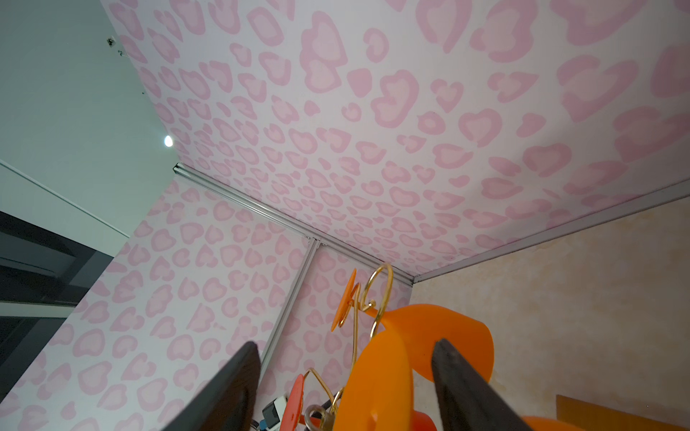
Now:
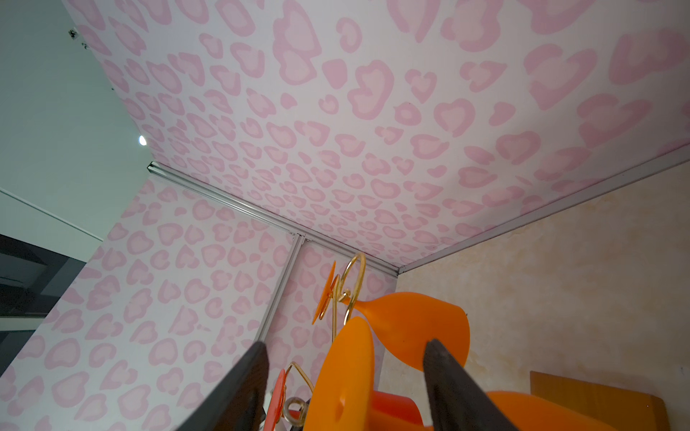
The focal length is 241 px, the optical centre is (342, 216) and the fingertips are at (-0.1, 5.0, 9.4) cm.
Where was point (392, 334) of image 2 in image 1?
[412, 346]
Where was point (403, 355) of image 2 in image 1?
[423, 368]
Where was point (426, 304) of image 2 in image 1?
[448, 318]
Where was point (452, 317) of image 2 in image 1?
[476, 333]
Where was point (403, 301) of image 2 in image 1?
[423, 313]
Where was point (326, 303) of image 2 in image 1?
[346, 311]
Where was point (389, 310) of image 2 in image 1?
[409, 322]
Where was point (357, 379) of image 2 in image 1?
[392, 396]
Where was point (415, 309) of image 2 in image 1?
[437, 322]
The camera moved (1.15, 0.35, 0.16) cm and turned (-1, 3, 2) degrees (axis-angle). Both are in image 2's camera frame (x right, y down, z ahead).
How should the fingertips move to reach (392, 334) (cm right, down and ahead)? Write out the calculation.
Match in image 1: (412, 346)
Lens distortion: small
With the camera's turn undone = (412, 346) rotated by (1, -3, -2) degrees = (402, 337)
Parallax in x = 402 - 392 = 10 px
Pixels from centre = 402 - 342 = 60 px
Depth = (focal length * move right - pixels from centre * move ahead) / parallax = (241 * 1.15 - 60 * 0.16) / 10 = (277.15 - 9.6) / 10 = 267.55 / 10 = 26.8 cm
Right of the camera: about 5.5 cm
Down from the camera: about 12.2 cm
From the fingertips = (right, down, depth) - fingertips = (5.5, 12.2, 26.8) - (-0.1, 5.0, 9.4) = (5.6, 7.2, 17.4) cm
Would closing now pinch that exact spot? no
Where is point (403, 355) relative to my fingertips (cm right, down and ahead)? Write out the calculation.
Match in image 1: (423, 368)
Lens distortion: small
With the camera's turn undone = (423, 368) rotated by (1, -3, -2) degrees = (413, 357)
Parallax in x = 413 - 403 = 10 px
Pixels from centre = 413 - 342 = 71 px
Depth = (focal length * move right - pixels from centre * move ahead) / parallax = (241 * 1.15 - 71 * 0.16) / 10 = (277.15 - 11.36) / 10 = 265.79 / 10 = 26.6 cm
Right of the camera: about 6.7 cm
Down from the camera: about 14.3 cm
From the fingertips = (right, down, depth) - fingertips = (6.7, 14.3, 26.6) - (-0.1, 5.0, 9.4) = (6.8, 9.3, 17.2) cm
Would closing now pinch that exact spot? no
